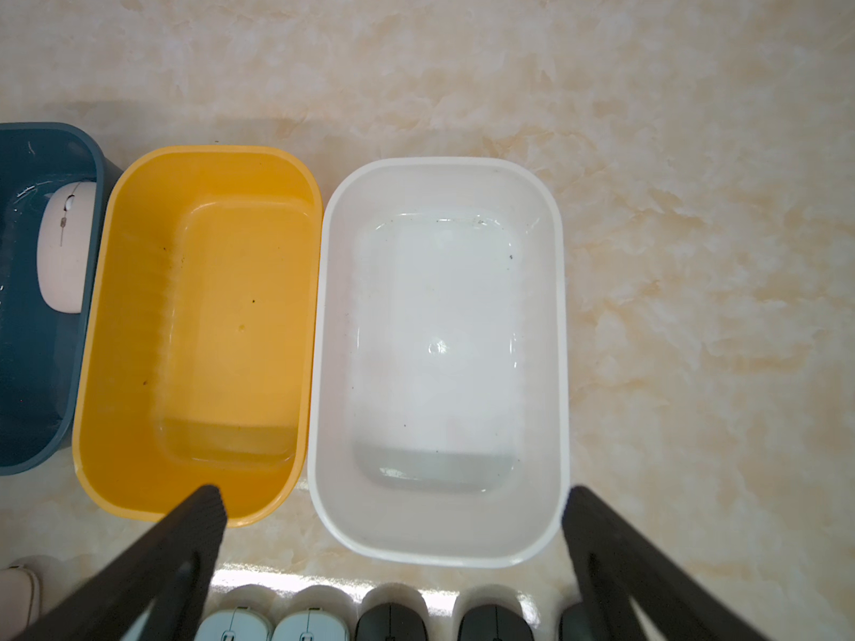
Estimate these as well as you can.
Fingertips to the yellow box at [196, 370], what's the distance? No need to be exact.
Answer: Approx. 27 centimetres
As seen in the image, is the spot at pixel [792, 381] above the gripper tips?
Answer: Yes
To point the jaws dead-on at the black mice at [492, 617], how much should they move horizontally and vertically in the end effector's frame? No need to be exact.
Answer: 7 centimetres to the right, then 21 centimetres down
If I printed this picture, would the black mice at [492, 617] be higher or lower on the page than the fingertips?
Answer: Lower
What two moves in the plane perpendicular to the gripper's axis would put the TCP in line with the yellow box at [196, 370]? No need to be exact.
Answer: 17 centimetres to the left, then 9 centimetres down
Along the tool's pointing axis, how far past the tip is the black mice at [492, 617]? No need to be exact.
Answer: Approx. 7 centimetres
